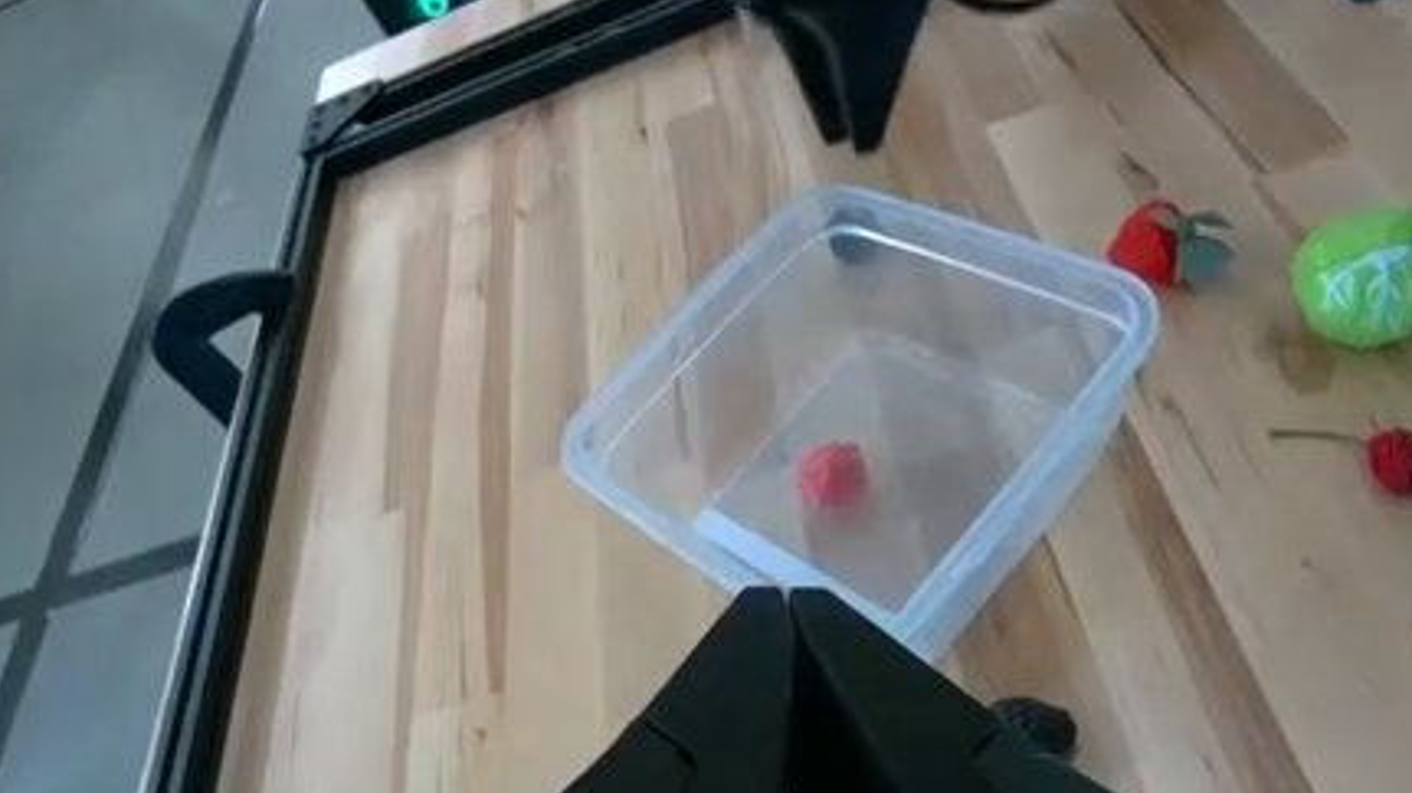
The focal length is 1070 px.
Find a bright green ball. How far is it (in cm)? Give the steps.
Position in the image: (1371, 257)
Edges: (1344, 214), (1404, 335)
Size in pixels = √((1404 - 1344)² + (335 - 214)²) = 135 px
True size ≈ 4.7 cm
Depth = focal length × true size / size in pixels = 1070 × 4.7 / 135 = 37.3 cm
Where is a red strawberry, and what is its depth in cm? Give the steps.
Position in the image: (1167, 250)
Edges: (1118, 232), (1226, 261)
Size in pixels = √((1226 - 1118)² + (261 - 232)²) = 112 px
True size ≈ 4.3 cm
Depth = focal length × true size / size in pixels = 1070 × 4.3 / 112 = 41.1 cm
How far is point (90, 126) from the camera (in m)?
3.40
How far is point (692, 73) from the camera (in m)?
0.66
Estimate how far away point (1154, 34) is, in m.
0.53
